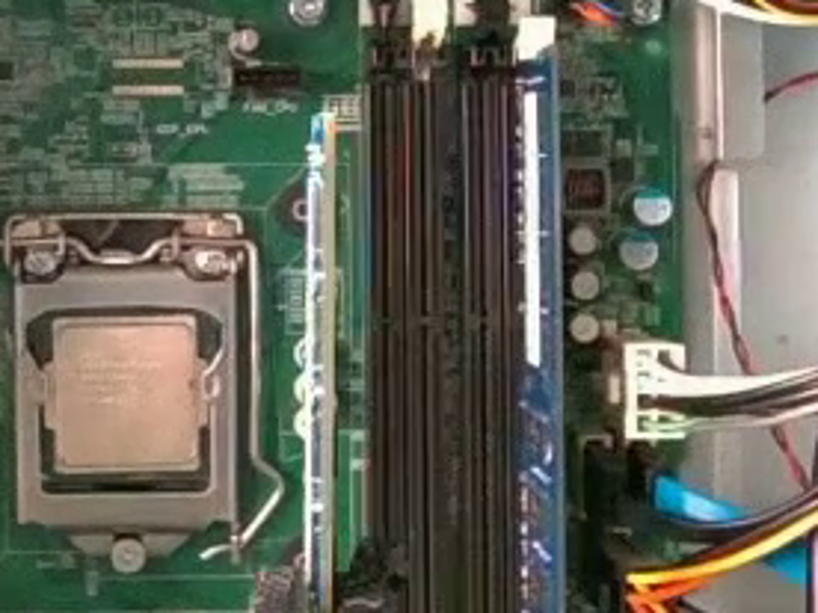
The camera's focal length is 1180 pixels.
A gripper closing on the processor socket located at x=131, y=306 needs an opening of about 4.9 cm.
